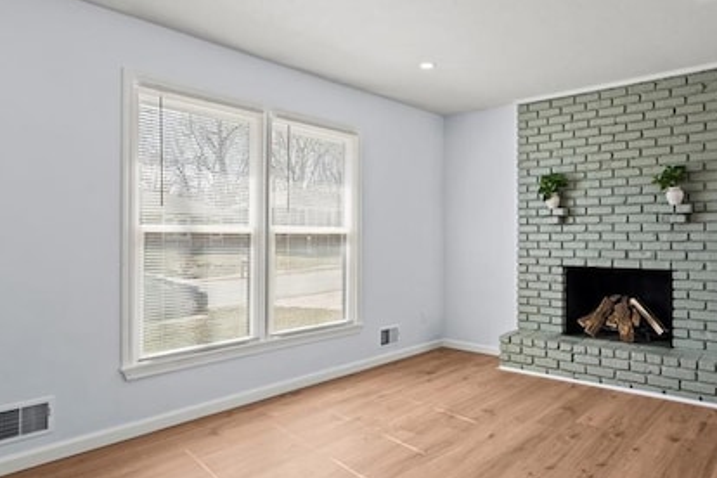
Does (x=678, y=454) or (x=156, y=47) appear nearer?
(x=678, y=454)

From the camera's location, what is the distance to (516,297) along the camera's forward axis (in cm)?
507

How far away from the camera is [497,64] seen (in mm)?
3929

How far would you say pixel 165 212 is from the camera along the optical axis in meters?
3.43

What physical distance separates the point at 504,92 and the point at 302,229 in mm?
2271

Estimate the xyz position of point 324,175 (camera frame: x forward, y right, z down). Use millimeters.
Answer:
(4493, -273, -546)

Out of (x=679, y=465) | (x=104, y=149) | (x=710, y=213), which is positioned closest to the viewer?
(x=679, y=465)

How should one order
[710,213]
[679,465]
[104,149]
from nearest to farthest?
[679,465], [104,149], [710,213]

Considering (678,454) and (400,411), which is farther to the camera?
(400,411)

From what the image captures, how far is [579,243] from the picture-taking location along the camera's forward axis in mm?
4555

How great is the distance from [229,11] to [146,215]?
4.41 feet

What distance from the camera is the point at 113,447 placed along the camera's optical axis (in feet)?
10.3

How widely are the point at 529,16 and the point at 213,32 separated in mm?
2003

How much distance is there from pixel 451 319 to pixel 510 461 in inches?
114

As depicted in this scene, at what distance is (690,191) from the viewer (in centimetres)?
392

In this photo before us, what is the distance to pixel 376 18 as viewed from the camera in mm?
3137

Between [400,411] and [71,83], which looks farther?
[400,411]

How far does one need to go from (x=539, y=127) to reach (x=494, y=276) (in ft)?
5.14

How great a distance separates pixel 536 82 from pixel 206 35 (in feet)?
8.78

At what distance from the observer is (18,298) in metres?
2.88

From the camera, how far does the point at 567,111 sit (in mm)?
4630

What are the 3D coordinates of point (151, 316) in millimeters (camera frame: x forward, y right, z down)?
(3401, -1286, 483)

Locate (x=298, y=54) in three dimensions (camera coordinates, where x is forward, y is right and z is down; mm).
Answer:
(3814, -421, -1347)
